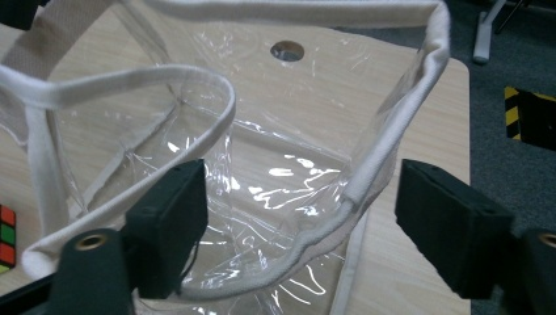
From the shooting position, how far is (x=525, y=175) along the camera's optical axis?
104.3cm

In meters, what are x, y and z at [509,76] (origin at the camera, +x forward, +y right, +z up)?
(1.371, 1.125, 0.390)

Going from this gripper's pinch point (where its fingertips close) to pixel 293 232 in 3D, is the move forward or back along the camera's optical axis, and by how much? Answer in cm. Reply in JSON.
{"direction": "forward", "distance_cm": 14.3}

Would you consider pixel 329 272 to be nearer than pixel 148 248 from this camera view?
No

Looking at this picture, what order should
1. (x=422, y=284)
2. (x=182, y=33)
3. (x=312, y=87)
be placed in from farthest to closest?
1. (x=182, y=33)
2. (x=312, y=87)
3. (x=422, y=284)

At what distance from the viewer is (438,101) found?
1.184 feet

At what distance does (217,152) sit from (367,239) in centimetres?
17.1

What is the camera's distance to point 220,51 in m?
0.410

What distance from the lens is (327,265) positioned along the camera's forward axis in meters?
0.239

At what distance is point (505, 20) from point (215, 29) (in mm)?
1817

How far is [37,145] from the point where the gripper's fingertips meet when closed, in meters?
0.106

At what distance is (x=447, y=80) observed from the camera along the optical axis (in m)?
0.387

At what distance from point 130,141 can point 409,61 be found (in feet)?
1.267

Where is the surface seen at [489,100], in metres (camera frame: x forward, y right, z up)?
(1.272, 0.955, 0.256)

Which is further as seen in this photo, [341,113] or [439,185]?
[341,113]

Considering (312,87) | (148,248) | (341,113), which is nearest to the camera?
(148,248)

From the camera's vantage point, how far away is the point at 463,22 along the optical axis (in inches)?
64.61

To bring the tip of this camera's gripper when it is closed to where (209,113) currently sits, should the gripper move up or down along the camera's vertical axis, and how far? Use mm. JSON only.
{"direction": "up", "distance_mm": 58}

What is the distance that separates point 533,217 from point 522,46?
1.080 metres

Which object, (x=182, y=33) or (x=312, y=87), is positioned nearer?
(x=312, y=87)

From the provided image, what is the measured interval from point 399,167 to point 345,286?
0.469 ft

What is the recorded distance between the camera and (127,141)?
0.312m

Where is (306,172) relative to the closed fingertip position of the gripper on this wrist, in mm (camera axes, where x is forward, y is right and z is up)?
(180, 21, -9)

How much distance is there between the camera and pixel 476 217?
2.54 inches

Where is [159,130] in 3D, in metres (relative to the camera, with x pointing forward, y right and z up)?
(0.318, -0.132, 0.030)

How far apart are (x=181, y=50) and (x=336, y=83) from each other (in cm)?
22.6

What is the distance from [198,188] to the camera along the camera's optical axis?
0.286ft
